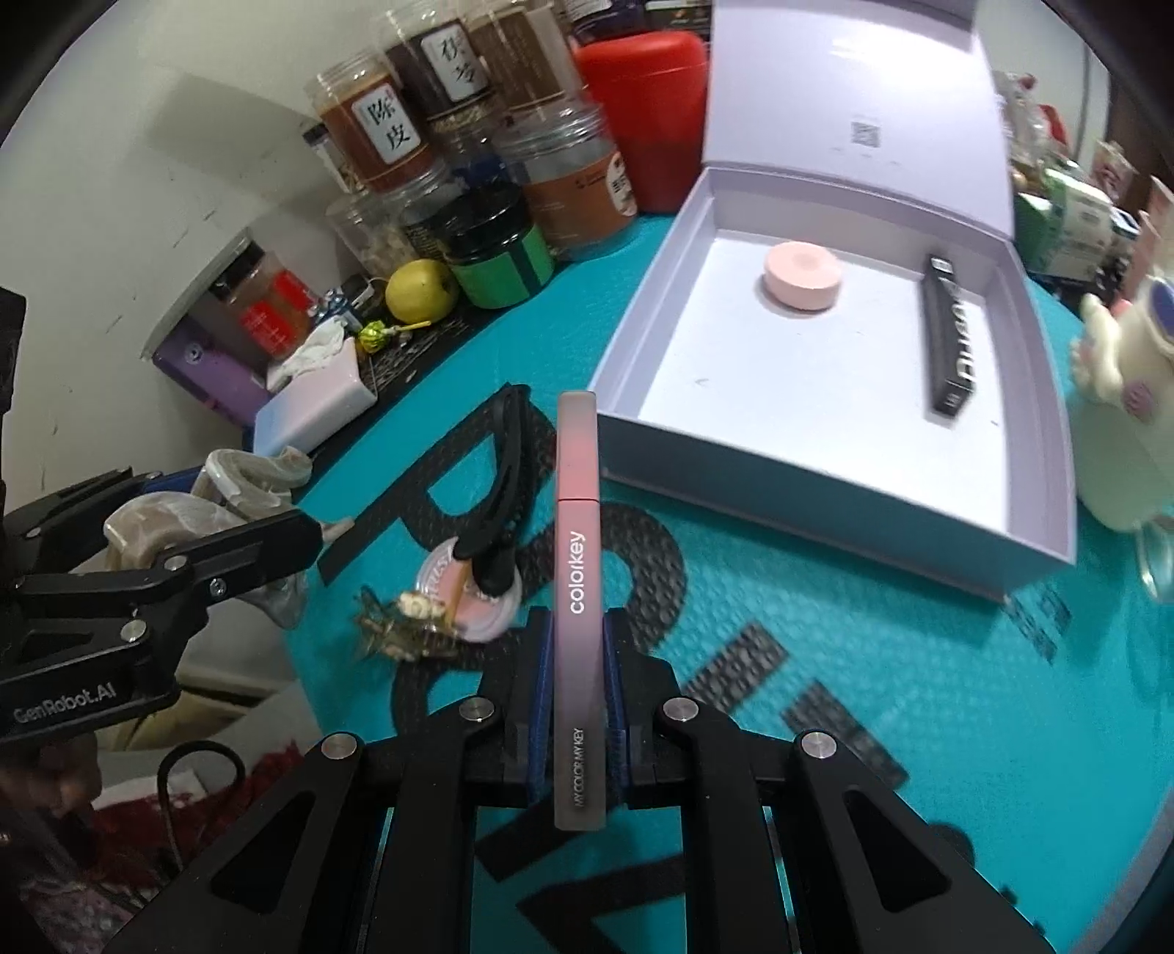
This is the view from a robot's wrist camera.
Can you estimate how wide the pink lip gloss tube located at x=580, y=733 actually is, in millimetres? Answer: approx. 12 millimetres
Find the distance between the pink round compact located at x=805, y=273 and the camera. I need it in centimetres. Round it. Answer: approx. 22 centimetres
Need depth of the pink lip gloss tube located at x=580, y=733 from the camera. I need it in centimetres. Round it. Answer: approx. 11 centimetres
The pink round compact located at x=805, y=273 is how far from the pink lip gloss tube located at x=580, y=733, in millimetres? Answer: approx. 262 millimetres
